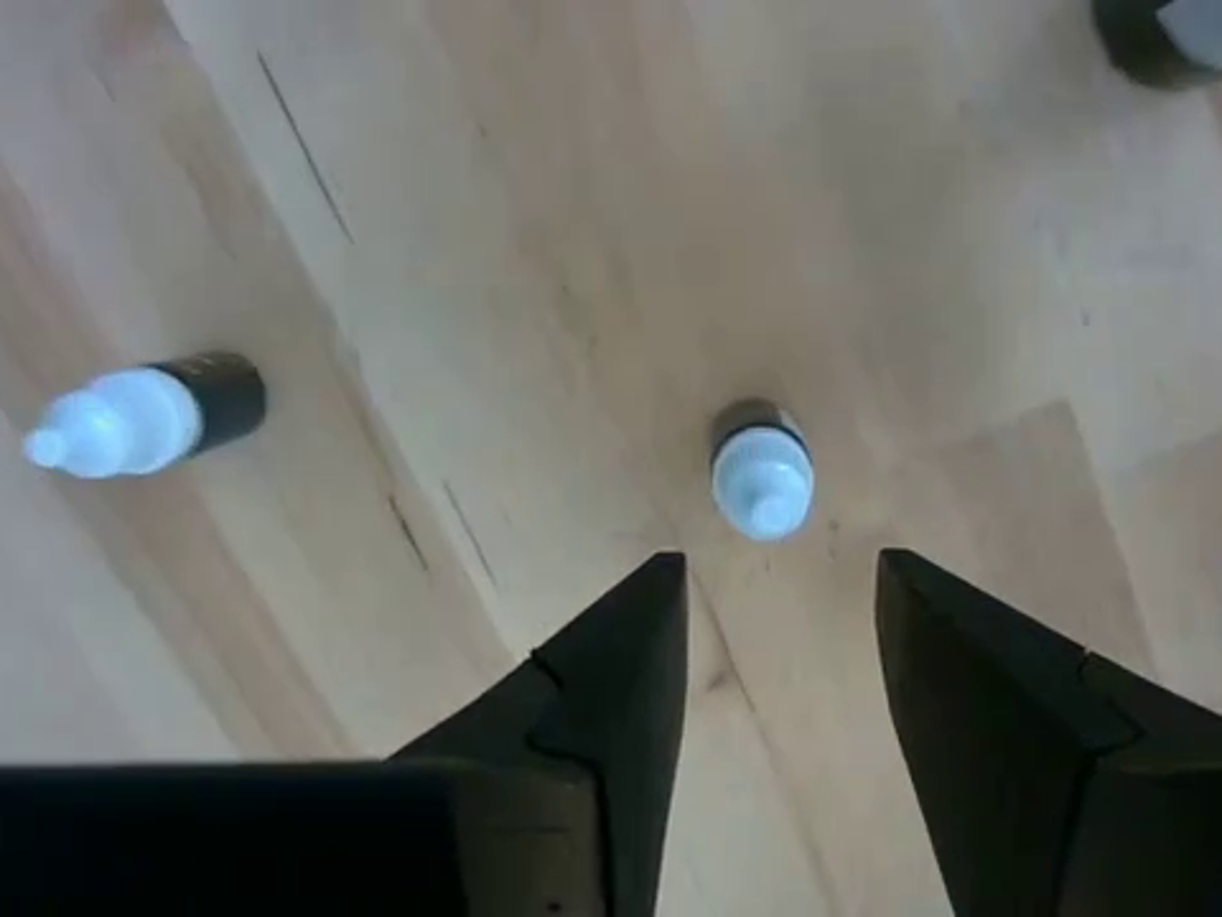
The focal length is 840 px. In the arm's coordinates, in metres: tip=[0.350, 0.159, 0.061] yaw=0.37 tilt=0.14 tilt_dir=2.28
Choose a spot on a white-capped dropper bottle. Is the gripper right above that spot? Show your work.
White-capped dropper bottle: at (759, 477)
Spot straight below the gripper: (793, 533)
Offset right in the picture ≈ -0.005 m
Offset up in the picture ≈ 0.008 m
Picture right, in the arm's axes = (cos(yaw), sin(yaw)) = (cos(0.37), sin(0.37)) = (0.932, 0.362)
Picture up, in the arm's axes = (-sin(yaw), cos(yaw)) = (-0.362, 0.932)
Move = offset right * picture right + offset up * picture up = -0.005 * (0.932, 0.362) + 0.008 * (-0.362, 0.932) = (-0.008, 0.006) m
Target = tip + move = (0.350, 0.159) + (-0.008, 0.006) = (0.342, 0.165) m
Distance to move = sqrt((-0.008)^2 + 0.006^2) = 0.010 m
Lined up (within 0.02 m)? 0.010 < 0.02, so yes
